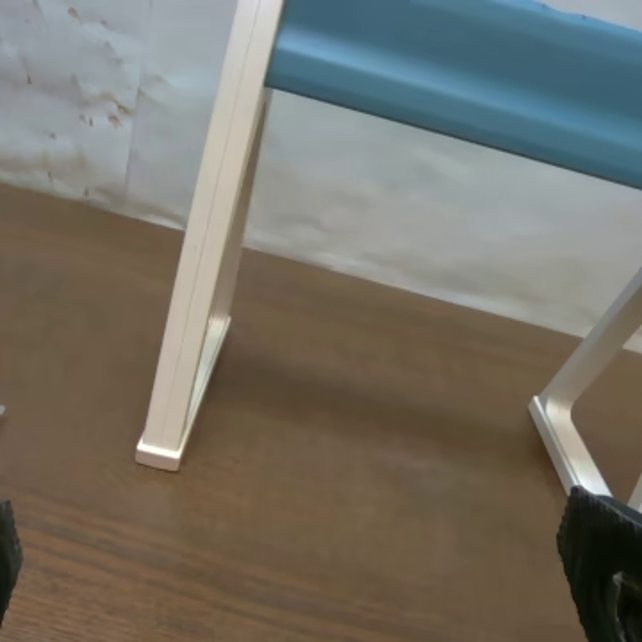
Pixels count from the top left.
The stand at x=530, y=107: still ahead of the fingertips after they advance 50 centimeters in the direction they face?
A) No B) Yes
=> A)
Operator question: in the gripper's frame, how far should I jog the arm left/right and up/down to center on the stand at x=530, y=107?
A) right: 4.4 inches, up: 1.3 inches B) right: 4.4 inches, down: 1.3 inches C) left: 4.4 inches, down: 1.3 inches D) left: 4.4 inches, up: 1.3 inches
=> A)
